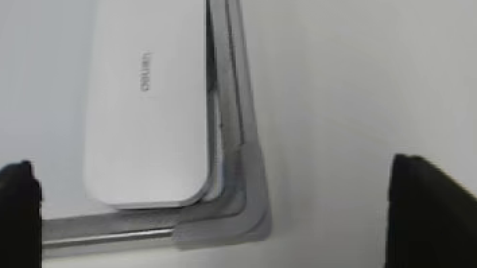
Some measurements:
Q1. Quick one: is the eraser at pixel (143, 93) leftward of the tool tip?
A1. yes

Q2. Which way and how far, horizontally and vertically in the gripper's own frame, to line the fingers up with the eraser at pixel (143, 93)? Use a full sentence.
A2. The sideways and vertical offset from the gripper's axis to the eraser at pixel (143, 93) is 31 millimetres to the left and 80 millimetres down.

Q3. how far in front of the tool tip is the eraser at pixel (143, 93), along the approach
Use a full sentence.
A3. The forward distance from the fingertips along the gripper's axis to the eraser at pixel (143, 93) is 204 millimetres.

